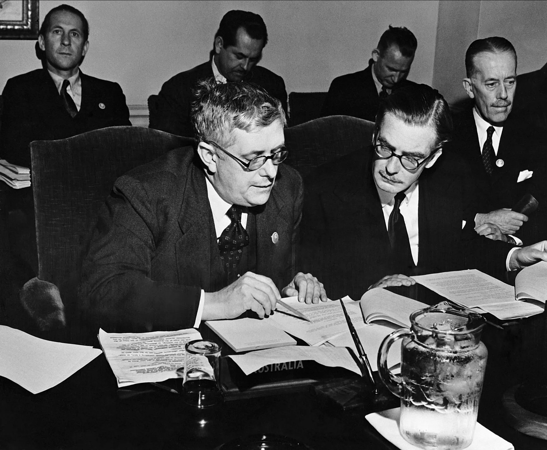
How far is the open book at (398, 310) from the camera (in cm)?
124.9
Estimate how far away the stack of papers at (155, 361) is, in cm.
104.5
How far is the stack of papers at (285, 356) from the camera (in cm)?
102.4
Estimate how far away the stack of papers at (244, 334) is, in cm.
114.8
